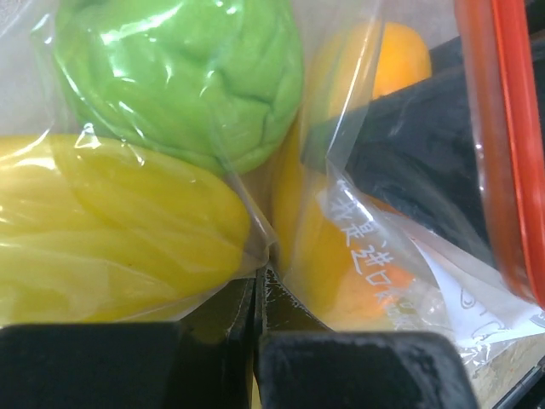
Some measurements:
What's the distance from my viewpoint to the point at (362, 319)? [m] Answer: Roughly 0.136 m.
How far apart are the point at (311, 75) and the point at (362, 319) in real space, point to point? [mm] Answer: Roughly 104 mm.
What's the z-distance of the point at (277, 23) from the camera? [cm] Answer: Roughly 10.0 cm.
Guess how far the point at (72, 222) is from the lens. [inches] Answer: Roughly 3.9 in.
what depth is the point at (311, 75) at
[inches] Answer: Roughly 5.5 in.
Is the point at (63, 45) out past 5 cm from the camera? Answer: Yep.
